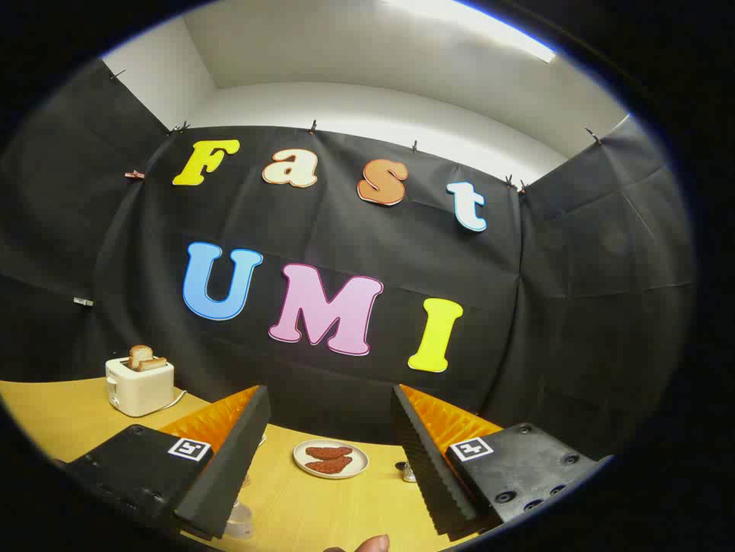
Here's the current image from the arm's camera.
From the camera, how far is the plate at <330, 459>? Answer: Approx. 46.5 cm
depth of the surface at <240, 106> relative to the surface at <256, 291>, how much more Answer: Approx. 27.4 cm
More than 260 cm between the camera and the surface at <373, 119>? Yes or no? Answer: No
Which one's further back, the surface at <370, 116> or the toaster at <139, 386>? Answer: The surface at <370, 116>
